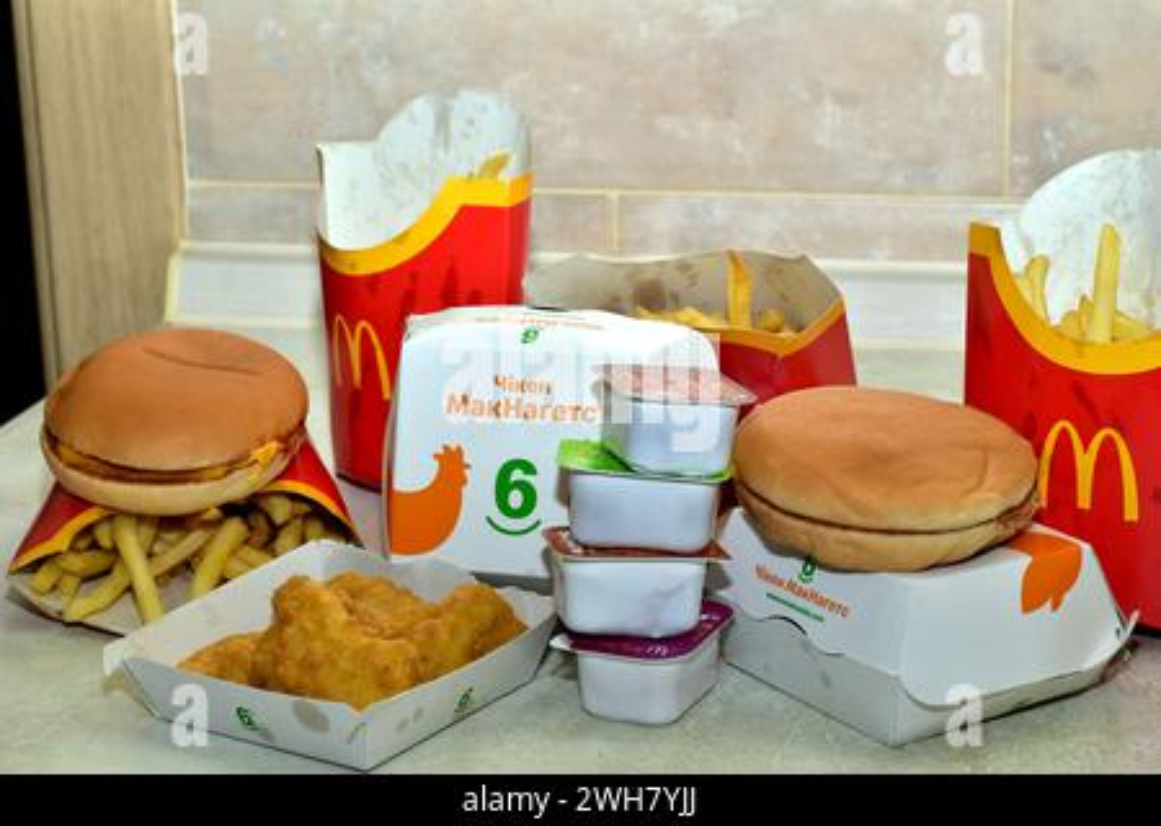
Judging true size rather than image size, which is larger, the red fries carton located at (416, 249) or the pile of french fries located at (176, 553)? the red fries carton
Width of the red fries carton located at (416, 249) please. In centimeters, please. about 8.3 centimeters
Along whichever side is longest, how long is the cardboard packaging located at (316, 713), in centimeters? about 13.5 centimeters
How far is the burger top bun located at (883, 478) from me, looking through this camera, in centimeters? about 86.3 centimeters
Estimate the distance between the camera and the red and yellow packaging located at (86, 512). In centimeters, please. about 93.3 centimeters
